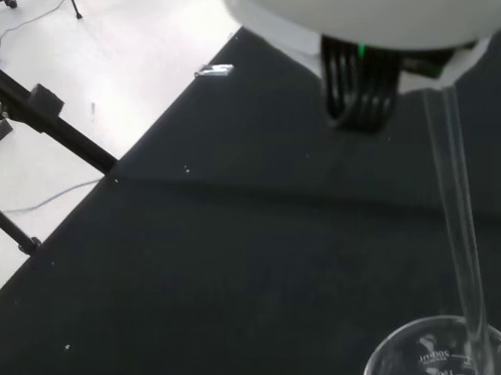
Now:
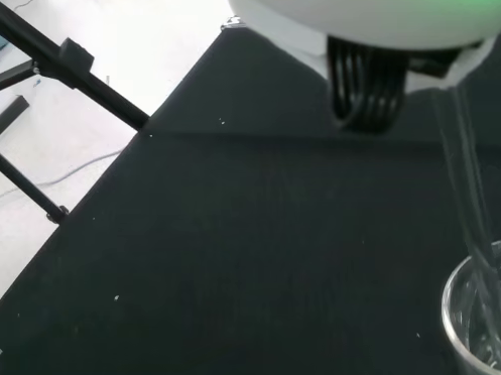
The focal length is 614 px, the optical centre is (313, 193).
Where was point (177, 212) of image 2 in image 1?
[135, 260]
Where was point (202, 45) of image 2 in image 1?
[188, 76]
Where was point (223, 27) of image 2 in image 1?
[196, 74]
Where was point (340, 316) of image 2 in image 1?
[284, 374]
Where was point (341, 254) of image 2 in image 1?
[290, 311]
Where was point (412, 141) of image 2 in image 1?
[367, 198]
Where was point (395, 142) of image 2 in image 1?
[351, 198]
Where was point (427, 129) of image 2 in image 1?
[382, 187]
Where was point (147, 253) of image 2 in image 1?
[102, 302]
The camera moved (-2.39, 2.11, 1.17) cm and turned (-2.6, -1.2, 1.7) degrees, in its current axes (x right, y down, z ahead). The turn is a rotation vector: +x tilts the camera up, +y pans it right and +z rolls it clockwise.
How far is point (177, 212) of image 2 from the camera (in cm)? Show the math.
In image 1: (135, 260)
Lens distortion: small
Corrected for the turn = (135, 260) rotated by (2.6, 1.2, -1.7) degrees = (151, 237)
Parallax in x = 151 - 177 = -26 px
Pixels from centre = 151 - 313 = -162 px
Depth = (focal length × move right - pixels from centre × move ahead) / parallax = (614 × (-2.39) - (-162) × 1.17) / (-26) = (-1467.46 - (-189.54)) / (-26) = -1277.92 / (-26) = 49.2 cm
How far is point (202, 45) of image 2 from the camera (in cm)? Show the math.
In image 1: (188, 76)
Lens distortion: small
Corrected for the turn = (188, 76) rotated by (2.6, 1.2, -1.7) degrees = (196, 51)
Parallax in x = 196 - 202 = -6 px, too small to triangulate
Depth by eye ≈ 226.7 cm
